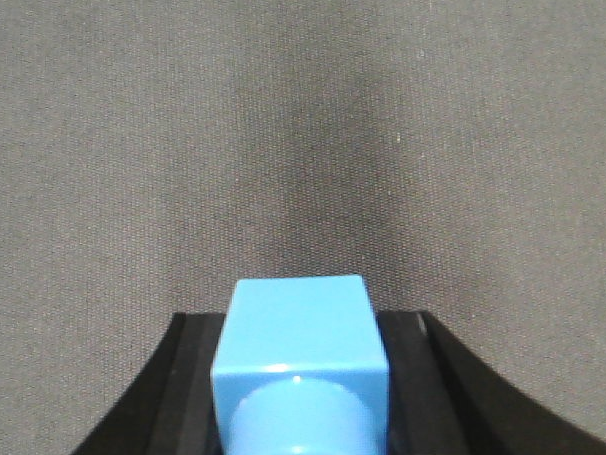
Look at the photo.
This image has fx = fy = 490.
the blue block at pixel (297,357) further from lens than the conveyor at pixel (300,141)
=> No
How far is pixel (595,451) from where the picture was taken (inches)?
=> ~2.6in
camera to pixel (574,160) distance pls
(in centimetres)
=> ~25.0cm
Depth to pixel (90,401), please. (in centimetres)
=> ~23.9cm
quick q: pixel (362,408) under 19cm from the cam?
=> Yes
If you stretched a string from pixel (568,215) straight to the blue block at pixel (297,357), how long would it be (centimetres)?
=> ~21.4cm
